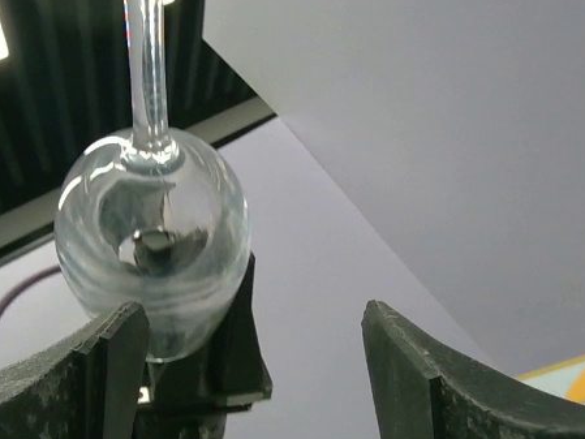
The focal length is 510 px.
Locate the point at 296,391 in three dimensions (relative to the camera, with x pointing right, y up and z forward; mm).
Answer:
(7, -308, 898)

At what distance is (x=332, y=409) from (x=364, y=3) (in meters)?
0.678

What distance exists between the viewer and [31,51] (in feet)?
6.813

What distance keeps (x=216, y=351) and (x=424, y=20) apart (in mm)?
639

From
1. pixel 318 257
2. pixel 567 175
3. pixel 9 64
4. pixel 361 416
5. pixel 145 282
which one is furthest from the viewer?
pixel 9 64

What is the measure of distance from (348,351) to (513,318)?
0.299 meters

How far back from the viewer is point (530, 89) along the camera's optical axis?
0.667m

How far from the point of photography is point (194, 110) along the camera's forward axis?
3.061 meters

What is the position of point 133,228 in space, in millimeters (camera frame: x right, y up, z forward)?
(-54, -3, 171)

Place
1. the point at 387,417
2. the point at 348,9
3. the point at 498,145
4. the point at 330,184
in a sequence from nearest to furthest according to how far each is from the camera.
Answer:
the point at 387,417 → the point at 498,145 → the point at 348,9 → the point at 330,184

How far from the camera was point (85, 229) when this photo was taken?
0.172 metres

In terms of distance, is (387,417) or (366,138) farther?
(366,138)

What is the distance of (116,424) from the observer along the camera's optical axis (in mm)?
116

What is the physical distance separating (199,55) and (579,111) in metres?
2.473

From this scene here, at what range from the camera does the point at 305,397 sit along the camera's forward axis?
2.942ft

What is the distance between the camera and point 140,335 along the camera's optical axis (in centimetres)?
13.7

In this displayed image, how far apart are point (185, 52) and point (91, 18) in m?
0.645

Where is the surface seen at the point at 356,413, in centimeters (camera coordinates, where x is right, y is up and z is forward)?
(11.5, -35.1, 90.8)

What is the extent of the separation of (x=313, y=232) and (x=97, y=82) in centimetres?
183.3

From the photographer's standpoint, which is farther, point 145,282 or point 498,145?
point 498,145

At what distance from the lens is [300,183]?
1.091 meters

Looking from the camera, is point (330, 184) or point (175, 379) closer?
point (175, 379)

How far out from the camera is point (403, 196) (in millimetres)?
963
